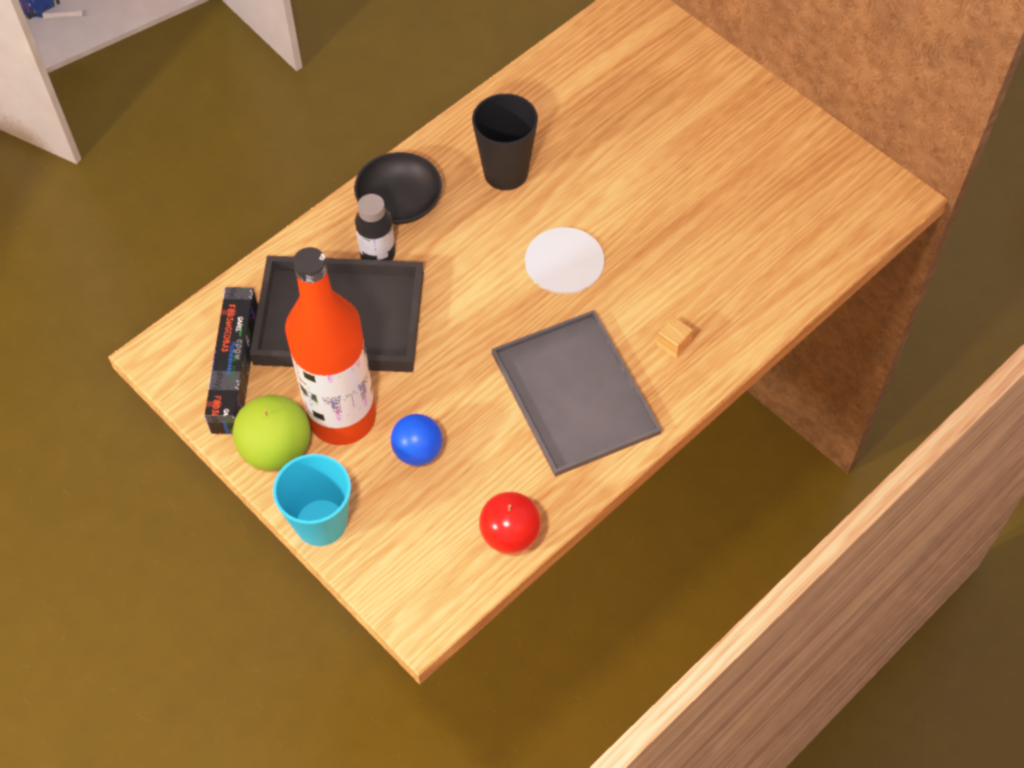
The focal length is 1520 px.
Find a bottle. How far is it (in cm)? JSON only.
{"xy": [329, 355], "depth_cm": 152.3}
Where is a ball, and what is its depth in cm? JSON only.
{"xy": [416, 439], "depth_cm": 162.6}
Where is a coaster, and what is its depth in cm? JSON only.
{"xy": [564, 260], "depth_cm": 180.2}
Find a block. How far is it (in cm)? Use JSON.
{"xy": [675, 337], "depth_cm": 171.8}
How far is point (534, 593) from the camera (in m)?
2.360
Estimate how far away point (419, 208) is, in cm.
184.2
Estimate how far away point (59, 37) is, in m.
2.938
